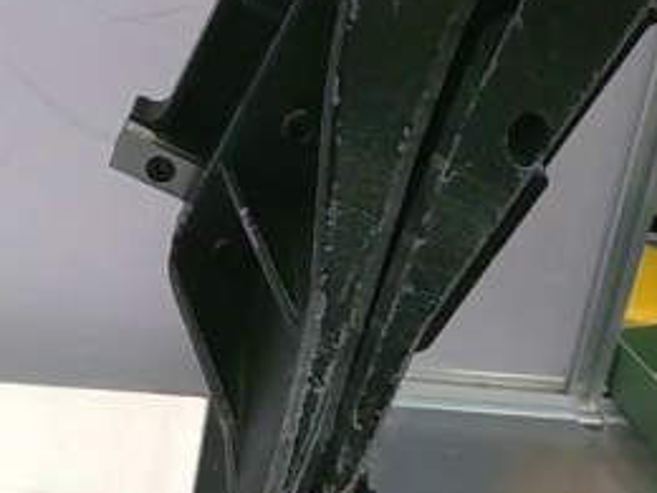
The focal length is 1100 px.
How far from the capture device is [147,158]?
22.6 centimetres

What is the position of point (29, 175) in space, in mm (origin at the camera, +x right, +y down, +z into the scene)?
(-244, -55, 915)

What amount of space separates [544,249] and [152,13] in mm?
365

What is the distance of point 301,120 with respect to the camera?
20.8 cm

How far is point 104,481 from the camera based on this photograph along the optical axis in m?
0.83

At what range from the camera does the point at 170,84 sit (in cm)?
87.9

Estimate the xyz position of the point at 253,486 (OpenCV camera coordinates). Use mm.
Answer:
(-12, 37, 167)

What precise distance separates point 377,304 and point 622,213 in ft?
2.50

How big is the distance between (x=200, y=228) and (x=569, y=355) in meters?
0.80

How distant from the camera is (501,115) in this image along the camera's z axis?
0.607ft

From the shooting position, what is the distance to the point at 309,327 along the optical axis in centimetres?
17.1

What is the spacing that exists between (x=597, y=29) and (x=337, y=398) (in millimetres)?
76

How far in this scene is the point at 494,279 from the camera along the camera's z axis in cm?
94.2

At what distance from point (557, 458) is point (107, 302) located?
1.345 ft

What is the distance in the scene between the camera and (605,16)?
7.36 inches

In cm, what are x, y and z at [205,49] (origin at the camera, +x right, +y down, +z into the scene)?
(-2.4, -3.8, 22.5)

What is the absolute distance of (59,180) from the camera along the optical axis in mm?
917
